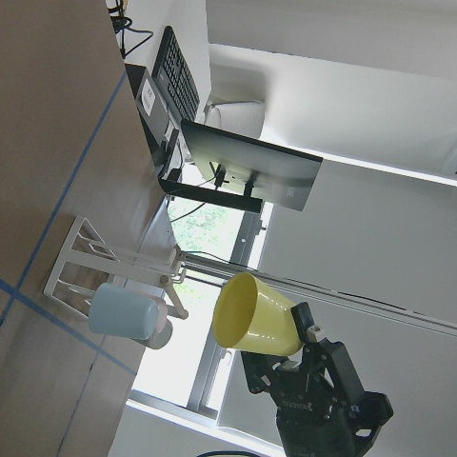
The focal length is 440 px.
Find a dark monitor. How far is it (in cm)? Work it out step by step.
Location: (278, 175)
Edge pixels: (189, 149), (312, 184)
Span in pixels = sqrt((312 - 189)^2 + (184 - 149)^2) = 128 px
Real span: about 31.5 cm
Distance = focal length * real span / span in pixels = 440 * 31.5 / 128 = 108.3 cm
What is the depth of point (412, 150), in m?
2.51
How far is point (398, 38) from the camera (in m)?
2.07
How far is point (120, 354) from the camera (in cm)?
108.5
